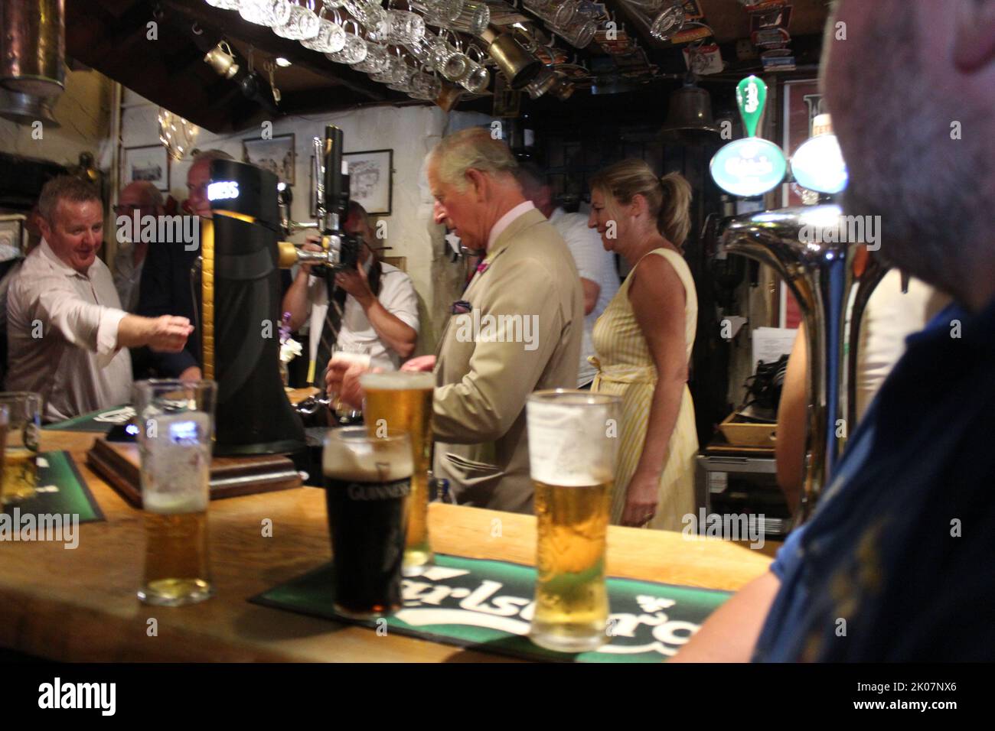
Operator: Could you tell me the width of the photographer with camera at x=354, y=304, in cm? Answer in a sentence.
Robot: Side to side, the width of the photographer with camera at x=354, y=304 is about 49.7 centimeters.
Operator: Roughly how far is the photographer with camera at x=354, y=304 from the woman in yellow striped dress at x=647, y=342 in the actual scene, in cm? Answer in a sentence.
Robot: From the photographer with camera at x=354, y=304 to the woman in yellow striped dress at x=647, y=342 it is 194.2 centimeters.
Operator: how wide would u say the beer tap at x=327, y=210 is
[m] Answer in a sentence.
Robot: The beer tap at x=327, y=210 has a width of 0.057 meters.
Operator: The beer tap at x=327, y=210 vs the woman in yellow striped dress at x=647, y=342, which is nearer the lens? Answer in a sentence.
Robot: In this photo, of the beer tap at x=327, y=210 and the woman in yellow striped dress at x=647, y=342, the one closer to the camera is the beer tap.
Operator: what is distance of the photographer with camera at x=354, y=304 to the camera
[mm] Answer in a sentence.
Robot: The photographer with camera at x=354, y=304 sits 4271 millimeters from the camera.
